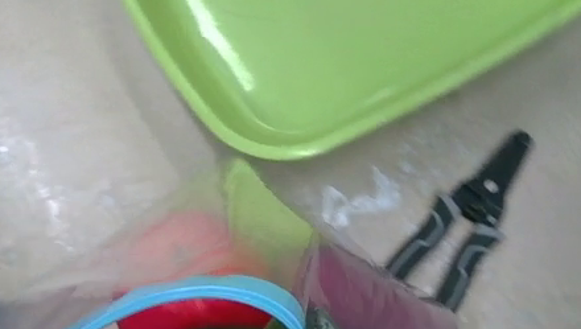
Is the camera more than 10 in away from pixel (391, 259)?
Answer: yes
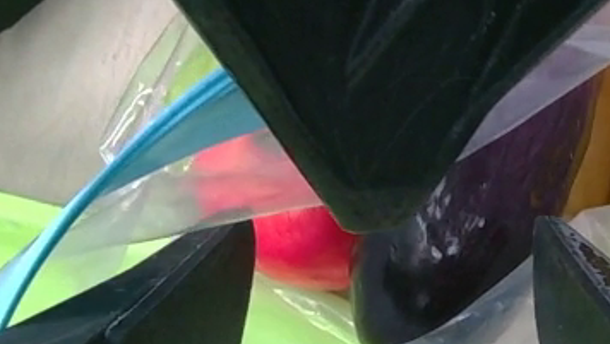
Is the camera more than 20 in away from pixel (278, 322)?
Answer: no
